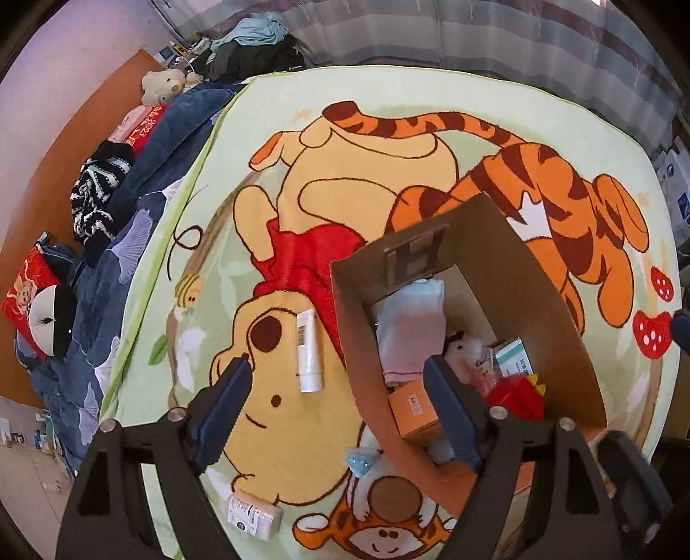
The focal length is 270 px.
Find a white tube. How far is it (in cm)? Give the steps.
Pixel: (308, 351)
Edge pixels: (303, 311), (311, 392)
Size in the image = sqrt((311 - 303)^2 + (392 - 311)^2) = 81 px
True size: about 10.9 cm
Depth = focal length * true size / size in the image = 270 * 10.9 / 81 = 36.3 cm
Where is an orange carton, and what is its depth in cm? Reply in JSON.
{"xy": [416, 414], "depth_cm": 20.4}
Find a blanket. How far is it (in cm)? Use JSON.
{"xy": [345, 86], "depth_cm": 52.3}
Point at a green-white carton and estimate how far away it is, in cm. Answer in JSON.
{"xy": [515, 356], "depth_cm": 22.6}
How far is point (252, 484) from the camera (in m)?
0.29
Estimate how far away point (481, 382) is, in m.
0.23
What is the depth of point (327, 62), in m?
0.80
